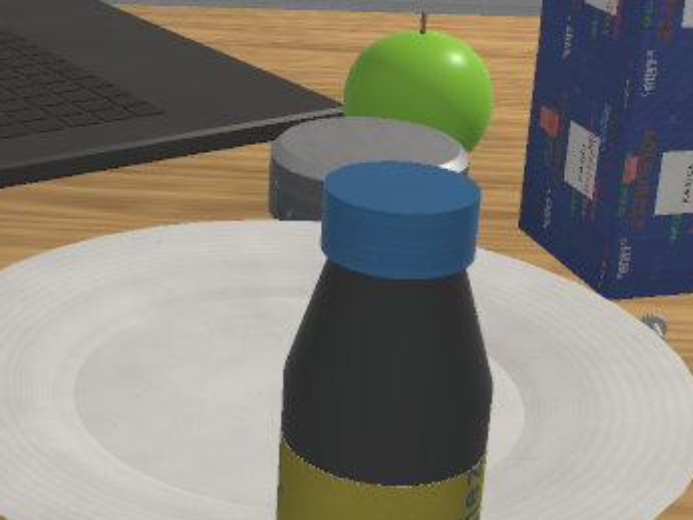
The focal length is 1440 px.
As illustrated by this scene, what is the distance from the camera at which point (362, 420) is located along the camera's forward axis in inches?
10.88

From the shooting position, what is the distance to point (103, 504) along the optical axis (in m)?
0.390

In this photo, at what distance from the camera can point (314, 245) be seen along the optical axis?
57.2cm

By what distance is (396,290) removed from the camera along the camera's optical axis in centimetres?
27.3

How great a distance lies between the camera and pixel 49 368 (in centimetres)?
47.2

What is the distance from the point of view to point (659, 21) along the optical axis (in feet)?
1.734

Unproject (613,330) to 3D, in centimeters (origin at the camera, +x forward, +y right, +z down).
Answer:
(51.3, 9.2, 2.4)

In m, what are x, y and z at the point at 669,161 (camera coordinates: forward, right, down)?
(0.553, 0.120, -0.037)

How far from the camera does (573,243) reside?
1.933ft

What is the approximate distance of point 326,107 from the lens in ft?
2.460

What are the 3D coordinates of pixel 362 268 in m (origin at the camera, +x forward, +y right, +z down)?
(0.272, 0.003, 0.001)

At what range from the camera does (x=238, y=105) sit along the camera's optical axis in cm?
74.5
